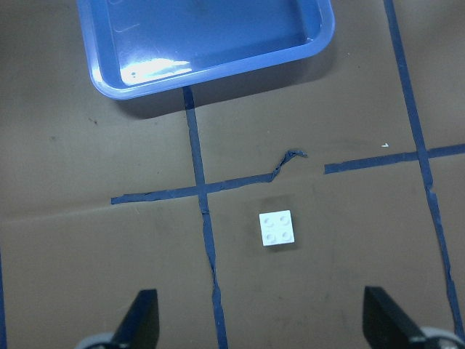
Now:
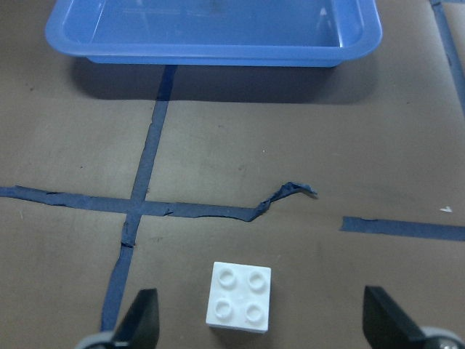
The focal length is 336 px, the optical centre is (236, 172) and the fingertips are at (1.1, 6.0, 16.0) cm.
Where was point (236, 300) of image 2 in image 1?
[275, 231]
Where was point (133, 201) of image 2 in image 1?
[198, 186]
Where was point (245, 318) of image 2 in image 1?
[282, 238]
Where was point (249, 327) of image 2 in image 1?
[285, 242]
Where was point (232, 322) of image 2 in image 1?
[276, 242]
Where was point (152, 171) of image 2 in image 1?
[202, 163]
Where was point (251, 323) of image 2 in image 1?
[285, 240]
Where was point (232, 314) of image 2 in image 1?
[275, 238]
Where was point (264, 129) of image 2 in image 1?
[264, 114]
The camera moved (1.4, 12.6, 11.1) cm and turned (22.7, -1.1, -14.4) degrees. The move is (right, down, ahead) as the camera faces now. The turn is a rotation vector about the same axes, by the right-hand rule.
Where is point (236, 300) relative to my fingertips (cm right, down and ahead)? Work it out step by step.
Match in image 1: (275, 231)
Lens distortion: small
Without the rotation = (275, 231) rotated by (-22.7, 1.1, 14.4) degrees = (251, 397)
Parallax in y = 397 - 300 = 97 px
Pixels from centre = 397 - 172 = 225 px
Depth = (focal length * move down - pixels from centre * move ahead) / parallax = (336 * 12.6 - 225 * 11.1) / 97 = (4233.6 - 2497.5) / 97 = 1736.1 / 97 = 17.9 cm
Right of the camera = (x - centre x) * depth / focal length = (236 - 236) * 17.9 / 336 = 0.0 cm
Down from the camera = (y - centre y) * depth / focal length = (300 - 172) * 17.9 / 336 = 6.8 cm
From the fingertips = (right, down, depth) - fingertips = (0.0, 6.8, 17.9) - (1.1, 6.0, 16.0) = (-1.1, 0.8, 1.9) cm
Would the fingertips close on that exact spot? no
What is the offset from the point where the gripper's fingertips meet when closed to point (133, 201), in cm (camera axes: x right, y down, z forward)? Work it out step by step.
Match in image 1: (198, 186)
Lens distortion: small
Without the rotation = (198, 186) rotated by (-22.7, 1.1, 14.4) degrees = (181, 317)
Parallax in y = 317 - 201 = 116 px
Pixels from centre = 317 - 172 = 145 px
Depth = (focal length * move down - pixels from centre * move ahead) / parallax = (336 * 12.6 - 145 * 11.1) / 116 = (4233.6 - 1609.5) / 116 = 2624.1 / 116 = 22.6 cm
Right of the camera = (x - centre x) * depth / focal length = (133 - 236) * 22.6 / 336 = -6.9 cm
Down from the camera = (y - centre y) * depth / focal length = (201 - 172) * 22.6 / 336 = 2.0 cm
From the fingertips = (right, down, depth) - fingertips = (-6.9, 2.0, 22.6) - (1.1, 6.0, 16.0) = (-8.0, -4.0, 6.6) cm
Would the fingertips close on that exact spot? no
